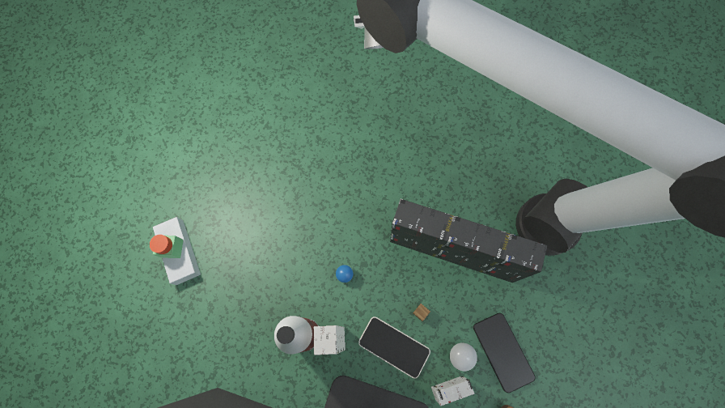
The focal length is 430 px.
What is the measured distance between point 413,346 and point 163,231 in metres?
0.636

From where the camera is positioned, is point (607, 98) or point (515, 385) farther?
point (515, 385)

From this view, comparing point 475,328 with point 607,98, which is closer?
point 607,98

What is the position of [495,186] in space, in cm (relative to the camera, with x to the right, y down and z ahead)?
(32.5, -4.2, 105.1)

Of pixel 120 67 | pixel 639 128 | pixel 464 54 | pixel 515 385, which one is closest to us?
pixel 639 128

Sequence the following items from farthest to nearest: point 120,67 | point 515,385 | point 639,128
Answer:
point 120,67, point 515,385, point 639,128

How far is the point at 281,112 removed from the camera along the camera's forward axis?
1132 millimetres

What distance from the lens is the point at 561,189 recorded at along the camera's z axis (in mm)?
907

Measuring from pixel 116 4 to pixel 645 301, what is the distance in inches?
62.64

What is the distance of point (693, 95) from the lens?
110.1 cm

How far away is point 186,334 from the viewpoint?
38.48 inches

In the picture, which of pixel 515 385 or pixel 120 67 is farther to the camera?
pixel 120 67

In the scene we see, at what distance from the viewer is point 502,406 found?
908mm

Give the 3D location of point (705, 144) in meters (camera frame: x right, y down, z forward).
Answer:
(0.409, -0.071, 0.513)

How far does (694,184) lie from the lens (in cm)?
52.1

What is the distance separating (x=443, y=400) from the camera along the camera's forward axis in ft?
2.762

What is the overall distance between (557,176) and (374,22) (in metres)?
0.627

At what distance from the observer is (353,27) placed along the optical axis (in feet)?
3.934

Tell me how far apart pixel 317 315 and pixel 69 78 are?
94.9cm

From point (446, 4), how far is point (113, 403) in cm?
103.3

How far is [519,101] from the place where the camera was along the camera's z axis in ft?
3.655

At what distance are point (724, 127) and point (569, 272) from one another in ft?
1.734

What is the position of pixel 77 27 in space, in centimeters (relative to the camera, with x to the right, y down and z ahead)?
(-81.8, -50.7, 123.5)
